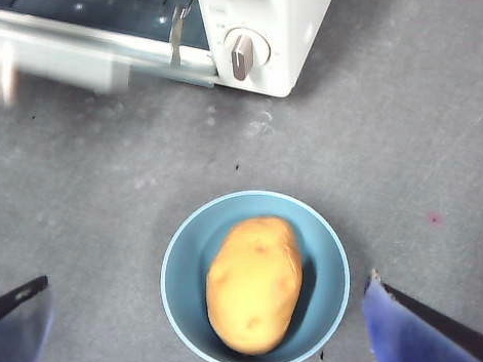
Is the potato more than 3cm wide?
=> yep
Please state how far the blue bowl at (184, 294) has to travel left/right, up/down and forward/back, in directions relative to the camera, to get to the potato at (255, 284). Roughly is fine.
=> 5cm to the right, then 1cm up, then 3cm back
